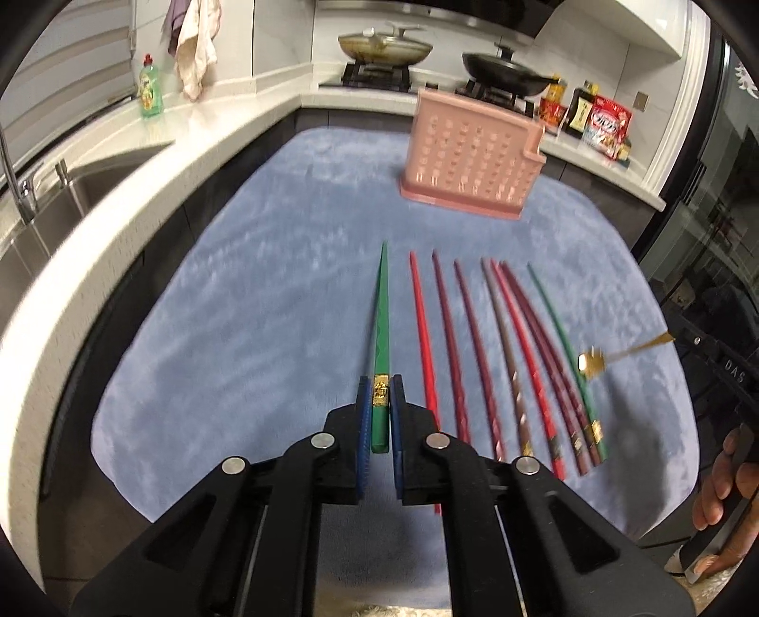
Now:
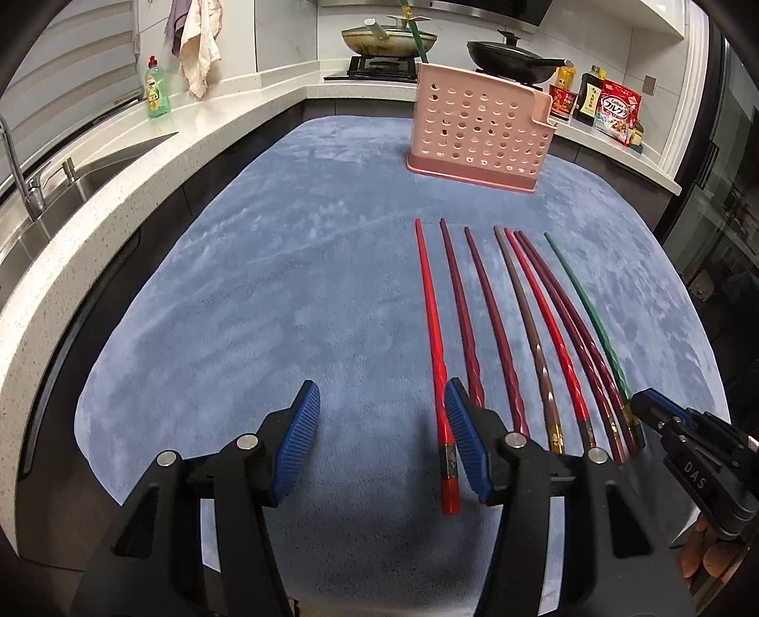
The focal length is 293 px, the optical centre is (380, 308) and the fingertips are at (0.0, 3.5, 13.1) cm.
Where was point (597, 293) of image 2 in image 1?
[572, 321]
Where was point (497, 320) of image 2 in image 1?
[481, 351]
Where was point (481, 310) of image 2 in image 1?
[467, 342]
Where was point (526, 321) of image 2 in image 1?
[506, 351]
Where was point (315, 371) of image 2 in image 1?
[327, 398]
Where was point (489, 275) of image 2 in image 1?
[475, 309]
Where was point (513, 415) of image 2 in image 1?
[491, 435]
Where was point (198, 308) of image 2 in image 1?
[213, 337]
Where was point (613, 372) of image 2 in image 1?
[581, 395]
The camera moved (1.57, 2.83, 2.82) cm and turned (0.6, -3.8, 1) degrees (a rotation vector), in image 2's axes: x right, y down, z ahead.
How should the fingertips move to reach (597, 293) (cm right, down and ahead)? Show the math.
Same point in image 1: (572, 321)
Lens distortion: too large to triangulate
Estimated depth ~ 23.2 cm
Right of the camera ~ 21.6 cm
Down from the camera ~ -1.5 cm
From the fingertips = (right, down, depth) - fingertips = (21.6, -1.5, 23.2) - (0.0, 3.5, 13.1) = (21.6, -5.0, 10.1) cm
Between the fingers? no
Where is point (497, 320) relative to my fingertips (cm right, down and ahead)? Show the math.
Same point in image 1: (481, 351)
Lens distortion: too large to triangulate
Estimated depth ~ 19.7 cm
Right of the camera ~ 8.4 cm
Down from the camera ~ 0.9 cm
From the fingertips = (right, down, depth) - fingertips = (8.4, 0.9, 19.7) - (0.0, 3.5, 13.1) = (8.4, -2.6, 6.6) cm
Between the fingers? no
